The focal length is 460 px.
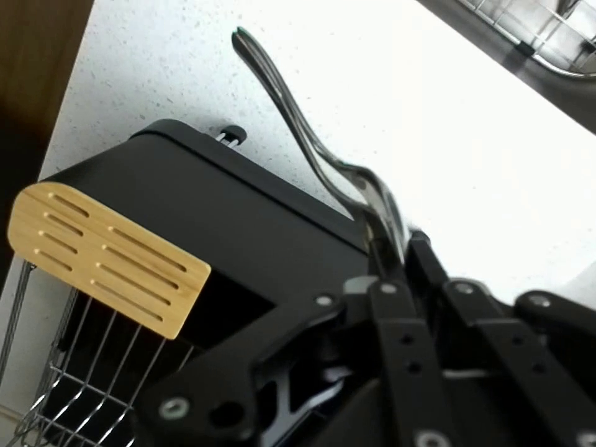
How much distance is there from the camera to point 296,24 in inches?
14.10

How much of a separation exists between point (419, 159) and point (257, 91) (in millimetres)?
150

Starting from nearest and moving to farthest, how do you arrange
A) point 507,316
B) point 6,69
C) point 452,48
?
point 507,316
point 452,48
point 6,69

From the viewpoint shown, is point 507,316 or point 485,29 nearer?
point 507,316

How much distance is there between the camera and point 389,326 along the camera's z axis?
0.336 ft

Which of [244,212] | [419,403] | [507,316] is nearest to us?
[419,403]

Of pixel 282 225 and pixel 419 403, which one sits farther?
pixel 282 225

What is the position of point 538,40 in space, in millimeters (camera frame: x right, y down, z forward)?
(278, -212, 517)

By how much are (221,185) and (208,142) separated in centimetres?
4.9

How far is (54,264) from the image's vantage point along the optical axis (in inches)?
10.38

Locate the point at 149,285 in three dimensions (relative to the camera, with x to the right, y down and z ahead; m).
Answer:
(-0.082, 0.035, 0.255)

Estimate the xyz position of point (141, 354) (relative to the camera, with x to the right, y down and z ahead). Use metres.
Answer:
(-0.150, 0.126, 0.444)

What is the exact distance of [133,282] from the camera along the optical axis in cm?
25.6

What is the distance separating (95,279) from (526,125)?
1.081ft

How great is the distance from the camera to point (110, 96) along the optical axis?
16.54 inches

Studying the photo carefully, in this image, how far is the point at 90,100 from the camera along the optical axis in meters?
0.43

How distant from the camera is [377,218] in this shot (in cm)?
17.2

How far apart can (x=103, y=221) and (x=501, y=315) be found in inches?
7.95

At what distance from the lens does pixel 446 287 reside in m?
0.13

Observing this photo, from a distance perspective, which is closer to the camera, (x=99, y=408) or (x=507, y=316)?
(x=507, y=316)

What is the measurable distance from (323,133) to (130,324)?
0.820 ft

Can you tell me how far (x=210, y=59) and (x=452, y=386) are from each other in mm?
355

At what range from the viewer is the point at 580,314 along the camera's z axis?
4.47 inches
